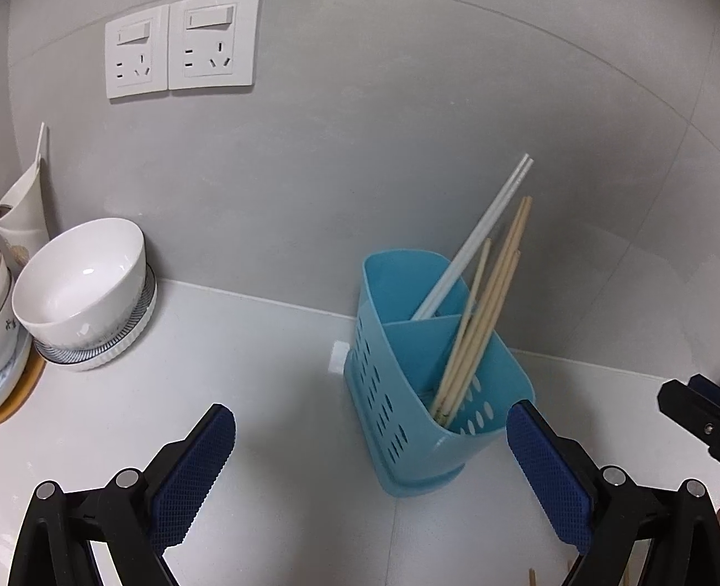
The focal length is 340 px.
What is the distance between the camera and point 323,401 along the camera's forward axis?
30.6cm

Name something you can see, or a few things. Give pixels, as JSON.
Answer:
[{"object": "blue plastic utensil holder", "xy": [417, 395]}]

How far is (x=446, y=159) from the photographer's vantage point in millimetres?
256

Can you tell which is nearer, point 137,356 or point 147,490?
point 147,490

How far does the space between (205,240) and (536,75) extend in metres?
0.35

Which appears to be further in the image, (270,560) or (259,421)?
(259,421)

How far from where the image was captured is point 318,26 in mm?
196

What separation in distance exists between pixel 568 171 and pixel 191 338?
1.325 feet

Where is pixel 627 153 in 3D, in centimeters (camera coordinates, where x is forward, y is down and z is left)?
(21.1, -12.8, -23.2)

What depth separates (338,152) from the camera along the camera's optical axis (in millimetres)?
265

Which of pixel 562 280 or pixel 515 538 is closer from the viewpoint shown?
pixel 515 538

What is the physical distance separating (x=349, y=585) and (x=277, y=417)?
0.531ft

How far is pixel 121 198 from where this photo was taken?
0.31 meters

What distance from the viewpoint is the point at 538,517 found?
0.23 meters

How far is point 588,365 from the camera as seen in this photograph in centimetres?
38.4

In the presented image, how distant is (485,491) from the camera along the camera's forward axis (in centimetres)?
25.4

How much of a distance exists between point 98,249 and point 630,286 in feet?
2.07

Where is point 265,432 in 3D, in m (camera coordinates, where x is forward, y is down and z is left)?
(0.274, 0.122, 0.085)
